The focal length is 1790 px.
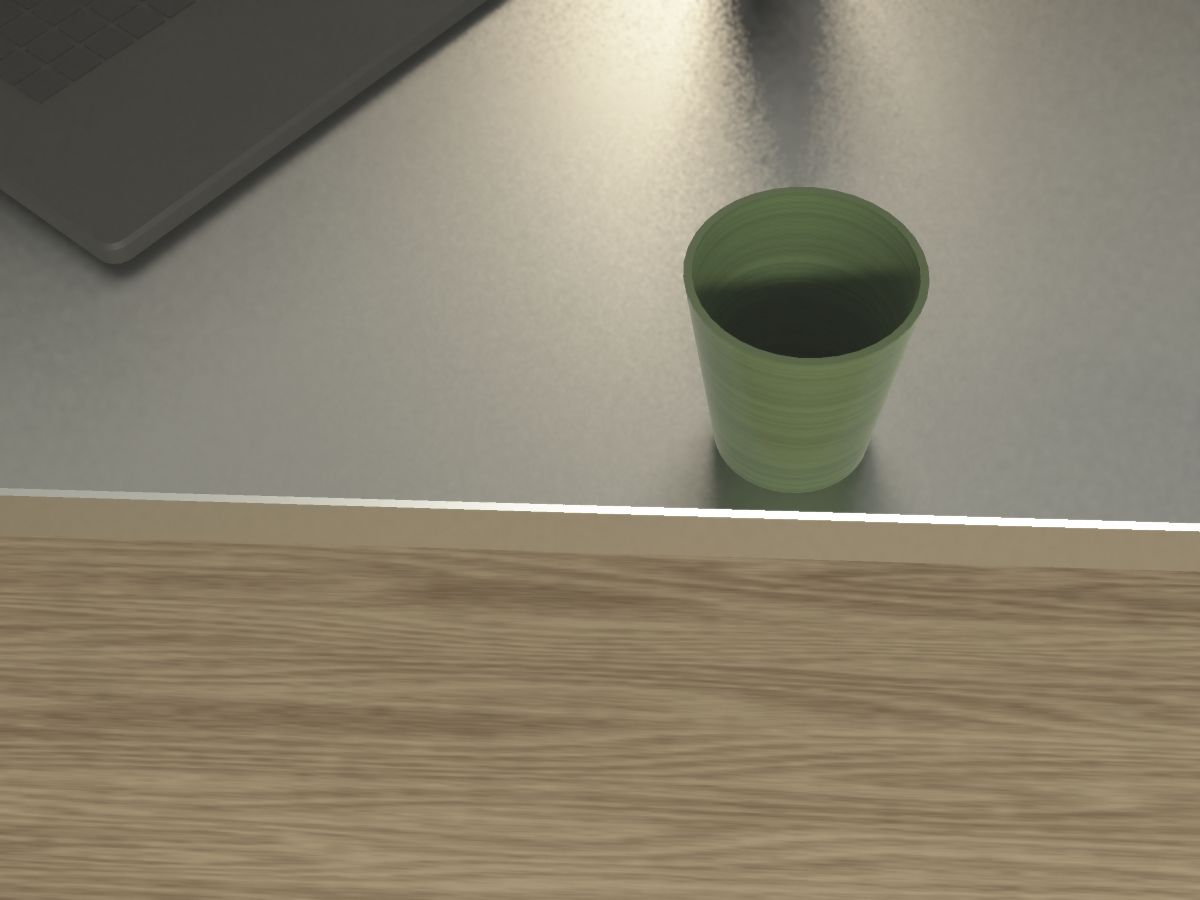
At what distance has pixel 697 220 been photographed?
757 mm

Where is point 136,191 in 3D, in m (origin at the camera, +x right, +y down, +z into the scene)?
(-0.197, -0.110, 0.759)

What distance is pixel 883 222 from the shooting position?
63.3cm

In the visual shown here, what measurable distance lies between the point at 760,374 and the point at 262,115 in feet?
0.98

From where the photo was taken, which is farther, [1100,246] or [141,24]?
[141,24]

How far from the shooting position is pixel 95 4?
0.84 m

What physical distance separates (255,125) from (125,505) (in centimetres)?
19.6

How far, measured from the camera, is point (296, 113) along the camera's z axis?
78.7 centimetres

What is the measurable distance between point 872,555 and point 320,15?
36.8 centimetres

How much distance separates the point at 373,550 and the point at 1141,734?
72.7 cm

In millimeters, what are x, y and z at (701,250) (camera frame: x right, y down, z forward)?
(36, -70, 630)

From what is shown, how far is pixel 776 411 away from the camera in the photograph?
2.031 feet

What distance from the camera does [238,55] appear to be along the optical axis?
812 mm

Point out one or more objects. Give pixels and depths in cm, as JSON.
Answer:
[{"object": "cup", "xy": [801, 305], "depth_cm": 67.6}]

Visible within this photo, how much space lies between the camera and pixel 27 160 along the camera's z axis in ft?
2.54

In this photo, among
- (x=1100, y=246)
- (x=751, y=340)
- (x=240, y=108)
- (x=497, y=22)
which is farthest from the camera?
(x=497, y=22)

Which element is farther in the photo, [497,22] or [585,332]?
[497,22]

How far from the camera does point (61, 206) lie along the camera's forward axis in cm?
75.5
